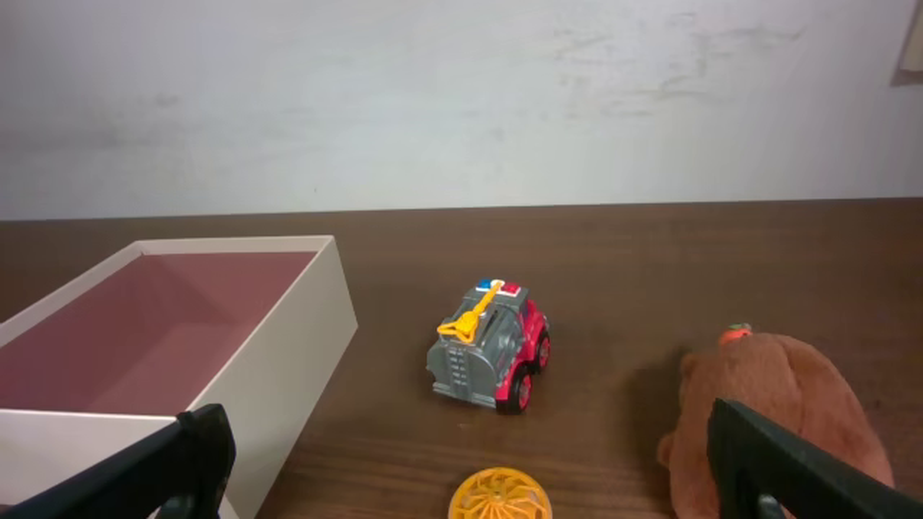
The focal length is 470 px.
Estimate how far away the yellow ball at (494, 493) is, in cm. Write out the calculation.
True size ≈ 4.7 cm
Edges: (455, 493), (545, 493)
Size in pixels = 545 − 455 = 90 px
Depth = focal length × true size / size in pixels = 470 × 4.7 / 90 = 24.5 cm
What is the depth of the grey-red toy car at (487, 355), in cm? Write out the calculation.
True size ≈ 8.3 cm
Edges: (474, 402), (508, 283)
Size in pixels = √((508 − 474)² + (402 − 283)²) = 124 px
Depth = focal length × true size / size in pixels = 470 × 8.3 / 124 = 31.5 cm
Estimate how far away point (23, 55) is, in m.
0.649
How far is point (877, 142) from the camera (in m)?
0.519
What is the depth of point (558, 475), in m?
0.272
